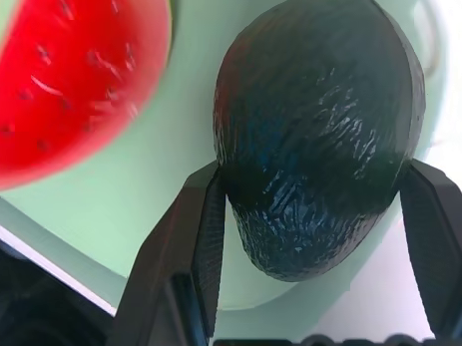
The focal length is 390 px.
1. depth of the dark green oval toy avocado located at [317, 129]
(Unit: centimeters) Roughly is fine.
about 10 centimeters
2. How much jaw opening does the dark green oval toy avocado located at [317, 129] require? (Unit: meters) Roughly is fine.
about 0.06 meters
